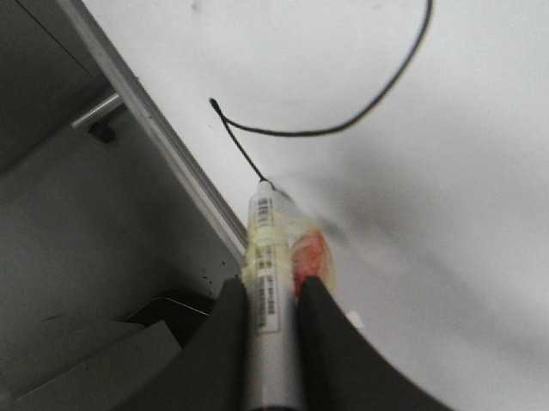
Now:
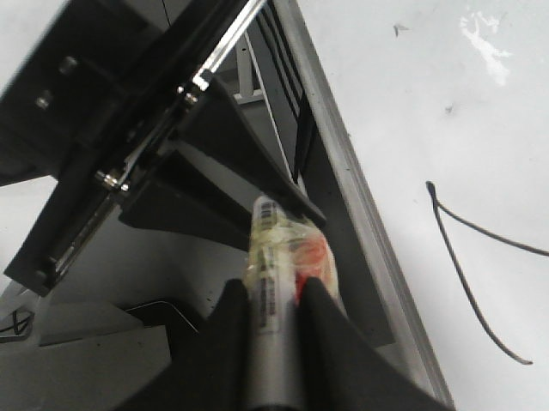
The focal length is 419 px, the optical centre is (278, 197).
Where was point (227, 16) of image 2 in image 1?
moved
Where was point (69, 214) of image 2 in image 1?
moved
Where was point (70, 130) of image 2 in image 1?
moved
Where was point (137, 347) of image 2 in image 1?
[135, 353]
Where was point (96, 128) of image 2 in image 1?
moved
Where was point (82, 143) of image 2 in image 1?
moved
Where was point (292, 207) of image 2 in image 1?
moved
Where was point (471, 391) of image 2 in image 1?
hidden
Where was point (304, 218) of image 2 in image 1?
moved
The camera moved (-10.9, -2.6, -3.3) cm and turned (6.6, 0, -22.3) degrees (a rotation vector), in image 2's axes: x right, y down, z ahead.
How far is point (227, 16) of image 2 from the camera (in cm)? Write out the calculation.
In image 1: it moved, so can't triangulate
Depth ≈ 14.0 cm
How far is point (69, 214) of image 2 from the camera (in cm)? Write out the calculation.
In image 1: it moved, so can't triangulate
Depth ≈ 15.4 cm
